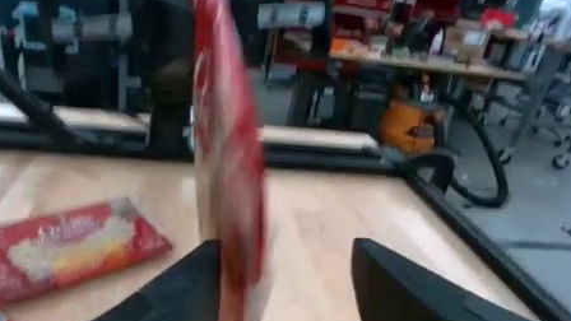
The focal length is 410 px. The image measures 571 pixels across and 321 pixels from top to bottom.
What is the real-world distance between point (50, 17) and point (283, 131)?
50.9 centimetres

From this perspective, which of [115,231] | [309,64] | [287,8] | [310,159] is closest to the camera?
[287,8]

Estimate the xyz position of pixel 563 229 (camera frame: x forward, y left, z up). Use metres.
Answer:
(2.490, -1.580, -0.401)

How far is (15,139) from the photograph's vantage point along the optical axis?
1.640 feet

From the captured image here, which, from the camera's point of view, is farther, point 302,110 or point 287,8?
point 302,110

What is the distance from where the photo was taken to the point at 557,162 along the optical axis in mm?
3559

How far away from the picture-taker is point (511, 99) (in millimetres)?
3814

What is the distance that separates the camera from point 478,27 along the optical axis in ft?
10.967

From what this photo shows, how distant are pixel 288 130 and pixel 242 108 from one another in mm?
647

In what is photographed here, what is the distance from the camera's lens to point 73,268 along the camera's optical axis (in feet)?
1.057

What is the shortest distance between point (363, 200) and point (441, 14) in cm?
369.4

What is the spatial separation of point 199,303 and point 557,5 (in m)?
3.482

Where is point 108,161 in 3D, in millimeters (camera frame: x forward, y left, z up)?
(526, 233, -1)

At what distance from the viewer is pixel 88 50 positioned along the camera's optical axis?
26.4cm

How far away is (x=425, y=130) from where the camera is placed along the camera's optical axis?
297.3 cm

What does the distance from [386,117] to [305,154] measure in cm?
244.3

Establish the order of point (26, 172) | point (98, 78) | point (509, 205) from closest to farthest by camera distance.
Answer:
point (26, 172) → point (98, 78) → point (509, 205)

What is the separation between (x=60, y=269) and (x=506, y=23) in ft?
13.583

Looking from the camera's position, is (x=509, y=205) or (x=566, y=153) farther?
(x=566, y=153)

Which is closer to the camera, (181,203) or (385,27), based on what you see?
(181,203)

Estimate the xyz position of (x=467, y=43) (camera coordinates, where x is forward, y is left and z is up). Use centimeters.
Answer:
(329.8, -135.1, 87.0)

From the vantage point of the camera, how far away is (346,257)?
0.433m

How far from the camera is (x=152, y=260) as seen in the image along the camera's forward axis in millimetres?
366
